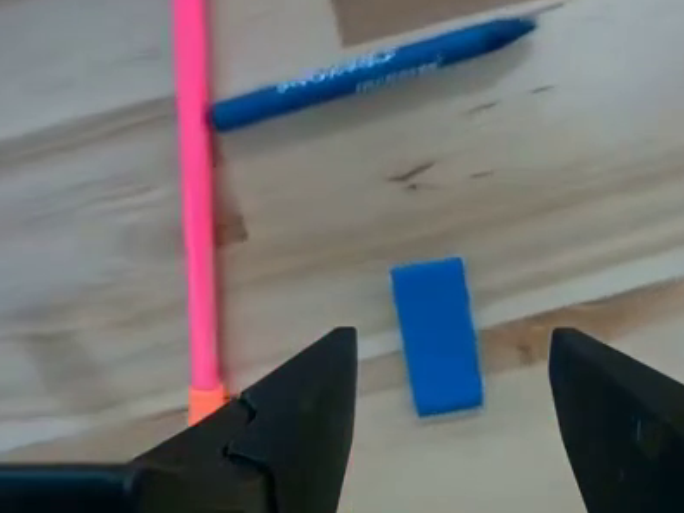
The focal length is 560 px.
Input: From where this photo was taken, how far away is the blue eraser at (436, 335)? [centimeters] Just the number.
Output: 16.2
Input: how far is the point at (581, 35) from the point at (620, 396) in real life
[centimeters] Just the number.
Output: 10.9
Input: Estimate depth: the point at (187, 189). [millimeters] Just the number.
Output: 160
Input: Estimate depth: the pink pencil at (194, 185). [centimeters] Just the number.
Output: 15.9
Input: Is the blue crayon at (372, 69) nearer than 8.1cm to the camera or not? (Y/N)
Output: N
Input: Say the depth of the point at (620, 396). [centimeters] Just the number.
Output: 7.5
